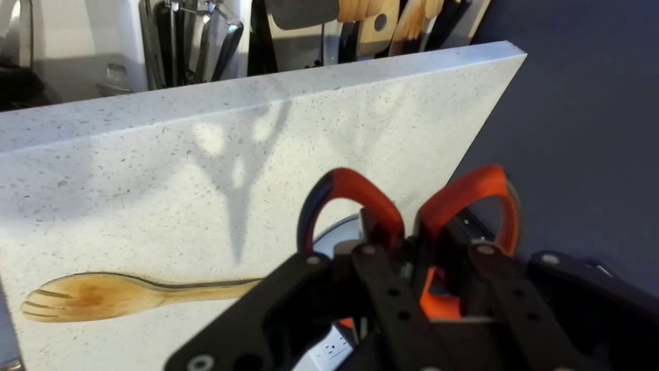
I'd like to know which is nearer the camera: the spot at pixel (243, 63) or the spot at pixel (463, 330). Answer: The spot at pixel (463, 330).
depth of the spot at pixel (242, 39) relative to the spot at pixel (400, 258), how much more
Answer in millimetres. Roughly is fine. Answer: 198 mm.
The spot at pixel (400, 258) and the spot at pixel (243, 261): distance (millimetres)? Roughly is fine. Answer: 321 mm.
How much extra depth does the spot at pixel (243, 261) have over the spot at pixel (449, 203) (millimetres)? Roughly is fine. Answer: 293 mm.
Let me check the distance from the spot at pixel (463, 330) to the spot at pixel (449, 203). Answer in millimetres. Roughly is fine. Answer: 61 mm.
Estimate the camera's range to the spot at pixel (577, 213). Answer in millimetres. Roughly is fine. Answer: 495 mm.
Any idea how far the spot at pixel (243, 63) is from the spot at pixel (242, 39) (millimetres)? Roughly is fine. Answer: 23 mm.
